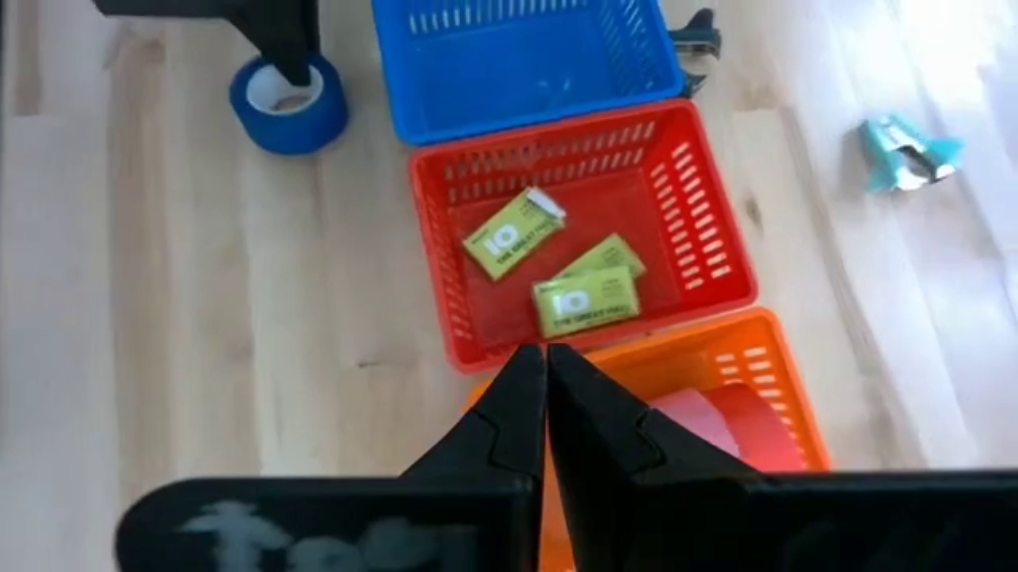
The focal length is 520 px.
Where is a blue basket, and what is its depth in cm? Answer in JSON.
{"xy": [517, 64], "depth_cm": 33.2}
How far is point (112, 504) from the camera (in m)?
0.27
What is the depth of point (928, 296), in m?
0.32
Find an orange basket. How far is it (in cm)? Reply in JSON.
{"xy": [652, 371], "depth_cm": 29.4}
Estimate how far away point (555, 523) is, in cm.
27.7
